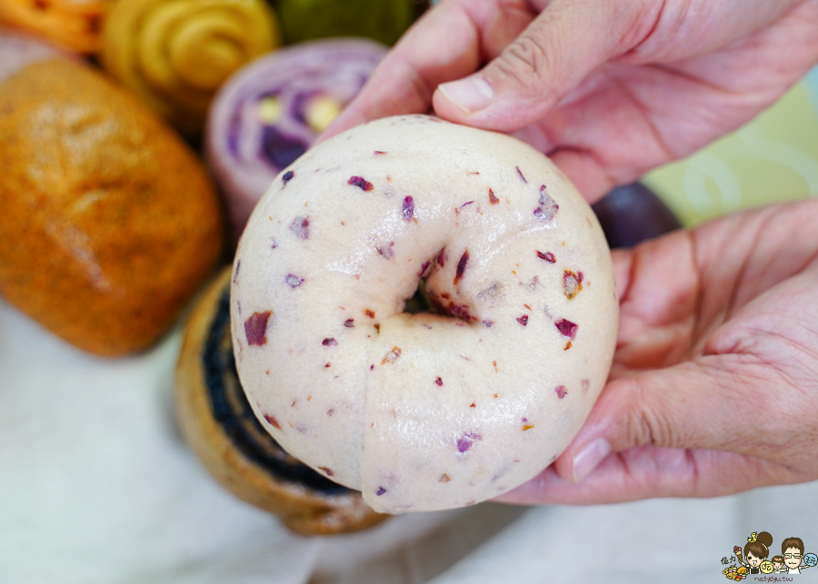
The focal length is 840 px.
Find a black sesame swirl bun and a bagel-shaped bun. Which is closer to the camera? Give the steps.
Black sesame swirl bun: at (246, 437), depth ~ 26.7 cm
Bagel-shaped bun: at (422, 363), depth ~ 19.2 cm
Compare the depths: 19.2 < 26.7
Closer to the camera: bagel-shaped bun
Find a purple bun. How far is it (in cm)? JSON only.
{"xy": [280, 114], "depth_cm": 33.7}
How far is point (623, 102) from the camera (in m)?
0.287
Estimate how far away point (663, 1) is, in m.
0.233
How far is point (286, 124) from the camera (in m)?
0.336
